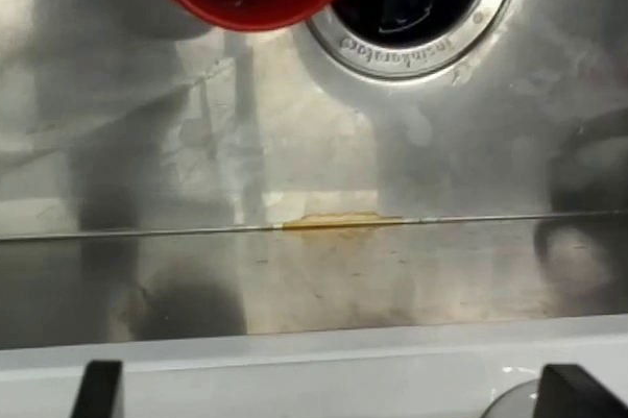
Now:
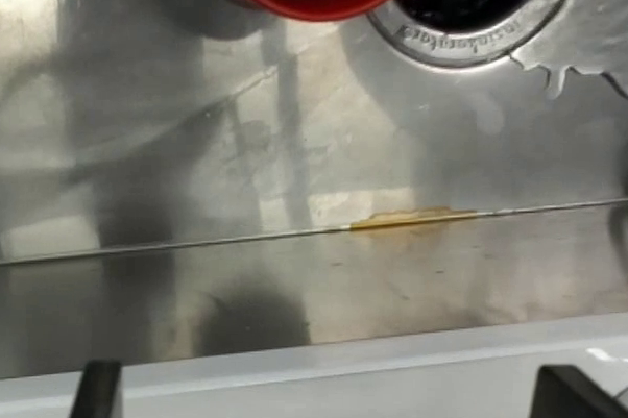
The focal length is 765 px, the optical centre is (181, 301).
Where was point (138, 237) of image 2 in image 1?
[80, 224]
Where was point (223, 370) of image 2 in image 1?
[136, 356]
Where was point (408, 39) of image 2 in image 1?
[345, 49]
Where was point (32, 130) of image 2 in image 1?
out of view
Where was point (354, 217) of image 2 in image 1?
[286, 217]
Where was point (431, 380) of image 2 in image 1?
[330, 375]
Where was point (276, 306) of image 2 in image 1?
[199, 299]
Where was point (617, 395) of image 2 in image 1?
[502, 397]
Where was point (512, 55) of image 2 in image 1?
[443, 72]
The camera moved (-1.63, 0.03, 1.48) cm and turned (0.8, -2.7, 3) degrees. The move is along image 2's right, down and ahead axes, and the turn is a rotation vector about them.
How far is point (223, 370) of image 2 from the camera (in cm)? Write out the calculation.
In image 1: (136, 356)
Lens distortion: small
Without the rotation = (136, 356) rotated by (-0.8, 2.7, -3) degrees = (175, 368)
Disparity in x = 175 - 223 = -48 px
Pixels from centre = 175 - 181 = -6 px
Depth = (focal length * move right - pixels from centre * move ahead) / disparity = (765 * (-1.63) - (-6) * 1.48) / (-48) = (-1246.95 - (-8.88)) / (-48) = -1238.07 / (-48) = 25.8 cm
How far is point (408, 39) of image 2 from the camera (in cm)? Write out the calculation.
In image 1: (345, 49)
Lens distortion: small
Without the rotation = (345, 49) rotated by (-0.8, 2.7, -3) degrees = (369, 49)
Disparity in x = 369 - 408 = -39 px
Pixels from centre = 369 - 181 = 188 px
Depth = (focal length * move right - pixels from centre * move ahead) / disparity = (765 * (-1.63) - 188 * 1.48) / (-39) = (-1246.95 - 278.24) / (-39) = -1525.19 / (-39) = 39.1 cm
